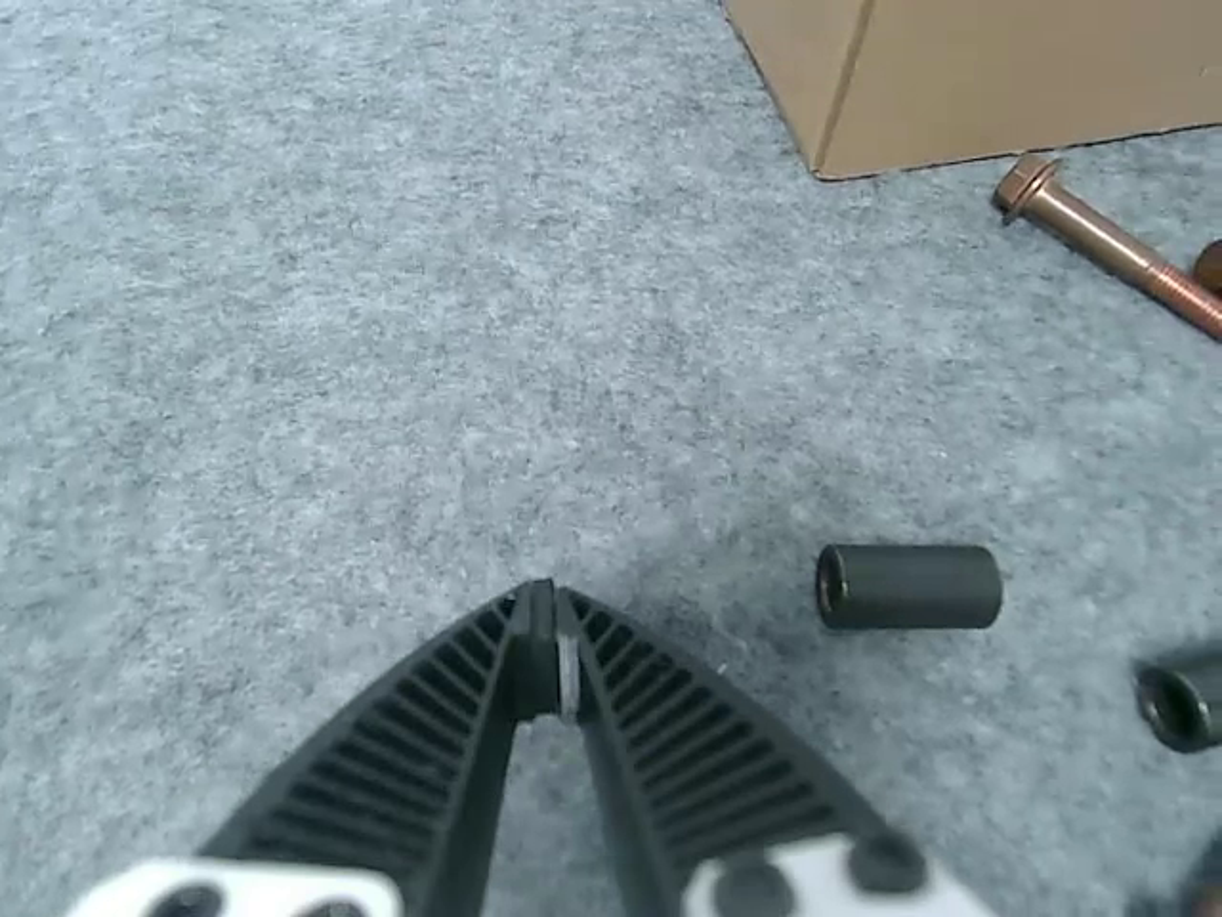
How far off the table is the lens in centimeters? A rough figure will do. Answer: It's 18 cm up.
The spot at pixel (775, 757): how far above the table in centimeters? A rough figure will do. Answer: Its height is 9 cm.
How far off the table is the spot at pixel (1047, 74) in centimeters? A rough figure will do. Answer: Its height is 3 cm.
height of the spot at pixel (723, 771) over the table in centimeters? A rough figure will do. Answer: It's 9 cm up.
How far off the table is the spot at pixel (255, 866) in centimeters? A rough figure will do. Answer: Its height is 10 cm.
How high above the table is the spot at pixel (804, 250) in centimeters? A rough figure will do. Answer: It's 0 cm up.
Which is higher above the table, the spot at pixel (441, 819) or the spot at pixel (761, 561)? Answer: The spot at pixel (441, 819) is higher.
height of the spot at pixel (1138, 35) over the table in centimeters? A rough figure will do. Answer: Its height is 4 cm.
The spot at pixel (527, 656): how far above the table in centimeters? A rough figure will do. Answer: It's 7 cm up.
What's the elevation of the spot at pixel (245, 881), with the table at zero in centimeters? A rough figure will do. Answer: It's 10 cm up.
